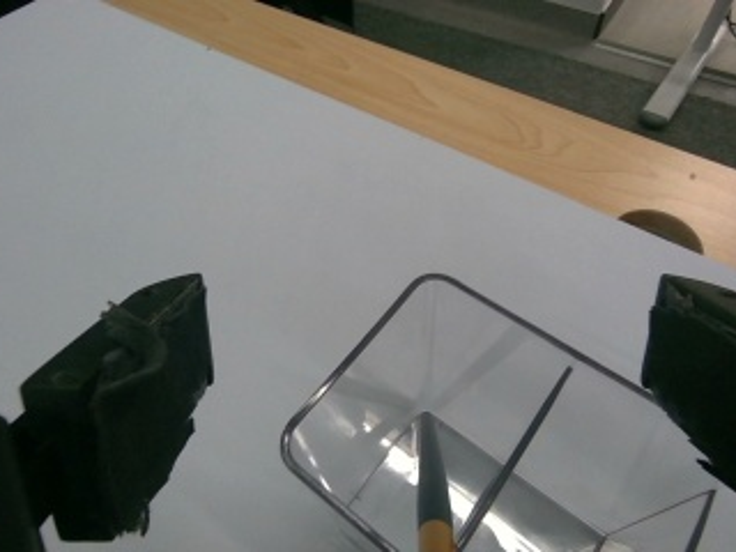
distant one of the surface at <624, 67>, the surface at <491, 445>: the surface at <624, 67>
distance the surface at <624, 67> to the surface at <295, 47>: 50 inches
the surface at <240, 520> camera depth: 8 inches
